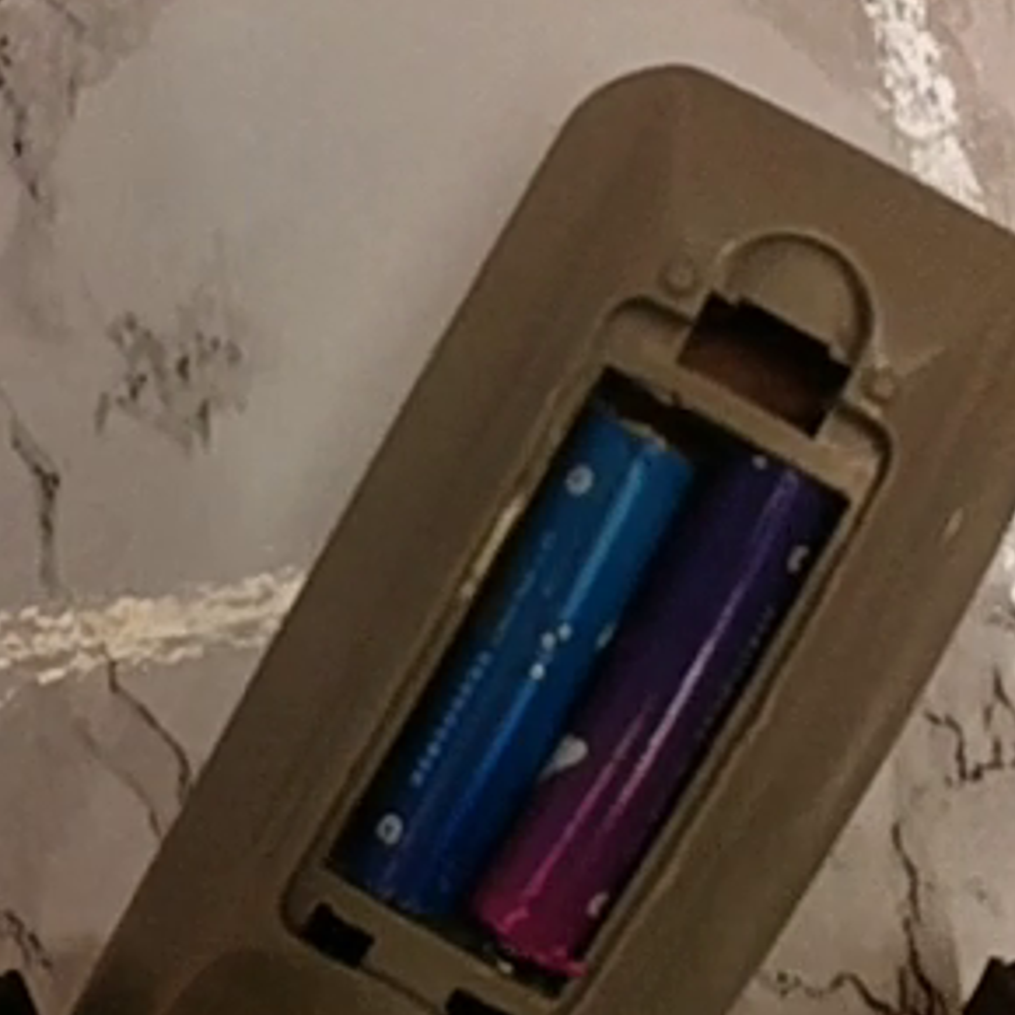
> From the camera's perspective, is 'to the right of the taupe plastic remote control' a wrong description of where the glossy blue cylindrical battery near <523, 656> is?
yes
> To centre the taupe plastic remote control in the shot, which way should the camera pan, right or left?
right
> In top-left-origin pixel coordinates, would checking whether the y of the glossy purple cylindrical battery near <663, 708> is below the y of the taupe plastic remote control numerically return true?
no
